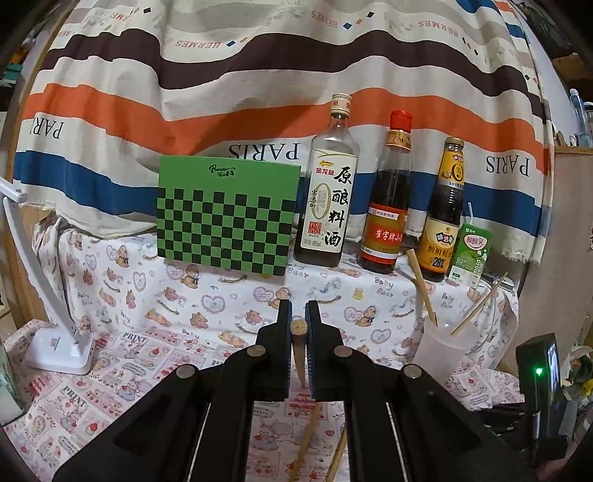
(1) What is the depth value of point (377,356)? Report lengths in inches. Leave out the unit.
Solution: 13.4
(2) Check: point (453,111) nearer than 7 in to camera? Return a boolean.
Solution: False
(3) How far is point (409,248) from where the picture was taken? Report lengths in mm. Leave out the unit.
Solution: 366
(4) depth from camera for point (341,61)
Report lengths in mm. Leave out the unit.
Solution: 297
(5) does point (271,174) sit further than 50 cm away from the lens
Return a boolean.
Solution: False
